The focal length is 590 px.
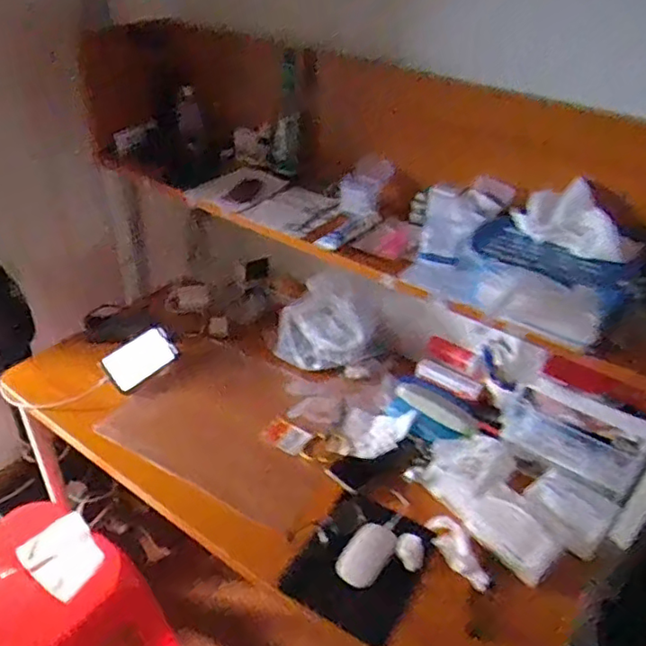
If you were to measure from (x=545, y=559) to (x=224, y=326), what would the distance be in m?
0.774

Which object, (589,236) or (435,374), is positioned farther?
(435,374)

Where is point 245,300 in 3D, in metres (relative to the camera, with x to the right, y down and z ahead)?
(-0.175, -0.050, 1.325)

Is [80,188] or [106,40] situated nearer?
[106,40]

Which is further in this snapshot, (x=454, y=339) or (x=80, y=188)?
(x=80, y=188)

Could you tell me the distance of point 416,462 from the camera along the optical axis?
3.333 ft

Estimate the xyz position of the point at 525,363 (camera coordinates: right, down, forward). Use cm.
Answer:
(35.6, 7.0, 103.6)

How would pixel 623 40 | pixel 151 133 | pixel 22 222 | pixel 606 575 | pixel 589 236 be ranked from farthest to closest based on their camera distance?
1. pixel 22 222
2. pixel 151 133
3. pixel 606 575
4. pixel 589 236
5. pixel 623 40

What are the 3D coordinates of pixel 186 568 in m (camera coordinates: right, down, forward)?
(-0.369, 0.664, 1.597)

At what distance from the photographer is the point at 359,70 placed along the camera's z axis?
3.820 feet

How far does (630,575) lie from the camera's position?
3.424ft

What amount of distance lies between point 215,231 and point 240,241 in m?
0.073

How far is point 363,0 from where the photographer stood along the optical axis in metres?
1.099

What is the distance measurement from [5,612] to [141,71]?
103.4 centimetres

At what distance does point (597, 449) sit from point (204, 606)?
1.179 m

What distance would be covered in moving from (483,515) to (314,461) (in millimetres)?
294

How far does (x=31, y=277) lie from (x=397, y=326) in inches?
37.55

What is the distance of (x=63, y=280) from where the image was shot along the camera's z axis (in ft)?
5.085

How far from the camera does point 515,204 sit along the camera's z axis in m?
0.873

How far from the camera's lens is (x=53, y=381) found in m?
1.195

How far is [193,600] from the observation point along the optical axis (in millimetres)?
1594

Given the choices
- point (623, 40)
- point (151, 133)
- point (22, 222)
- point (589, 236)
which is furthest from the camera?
point (22, 222)

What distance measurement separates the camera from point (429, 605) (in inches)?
33.21
